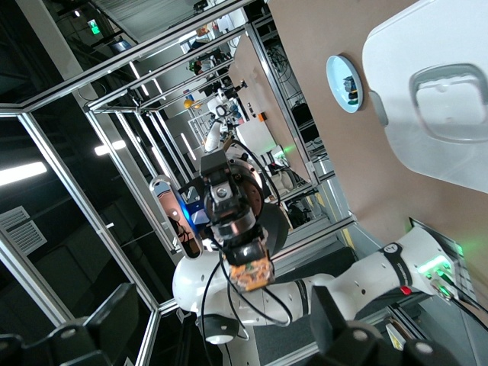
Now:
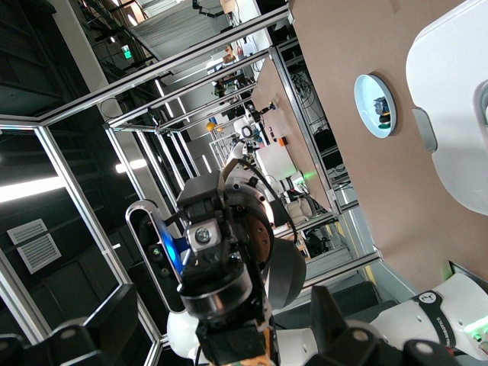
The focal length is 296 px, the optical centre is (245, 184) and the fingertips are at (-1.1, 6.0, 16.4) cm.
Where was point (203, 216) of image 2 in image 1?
[219, 180]
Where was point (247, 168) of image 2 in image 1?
[237, 146]
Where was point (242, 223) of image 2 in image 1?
[239, 188]
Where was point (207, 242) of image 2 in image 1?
[225, 196]
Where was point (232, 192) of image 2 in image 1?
[230, 165]
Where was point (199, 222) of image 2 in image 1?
[217, 184]
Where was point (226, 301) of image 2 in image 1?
[241, 227]
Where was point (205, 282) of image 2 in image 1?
[227, 217]
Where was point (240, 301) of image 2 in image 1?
[248, 228]
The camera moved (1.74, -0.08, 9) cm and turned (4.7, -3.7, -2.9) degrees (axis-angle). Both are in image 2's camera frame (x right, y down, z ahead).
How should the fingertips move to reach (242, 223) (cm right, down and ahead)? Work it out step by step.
Same point in image 1: (239, 188)
Lens distortion: small
Without the rotation = (239, 188) rotated by (-4.7, 3.7, 2.9) degrees = (257, 213)
Parallax in x = 257 − 242 = 15 px
Pixels from centre = 257 − 245 = 12 px
Depth = (focal length × move right − pixels from centre × move ahead) ÷ parallax = (296 × 1.74 − 12 × 9) ÷ 15 = (515.04 − 108) ÷ 15 = 407.04 ÷ 15 = 27.1 cm
Right of the camera = (x − centre x) × depth ÷ focal length = (242 − 245) × 27.1 ÷ 296 = -0.3 cm
Down from the camera = (y − centre y) × depth ÷ focal length = (223 − 184) × 27.1 ÷ 296 = 3.6 cm
Offset = (right, down, depth) − fingertips = (-0.3, 3.6, 27.1) − (-1.1, 6.0, 16.4) = (0.8, -2.4, 10.7) cm
Between the fingers? no
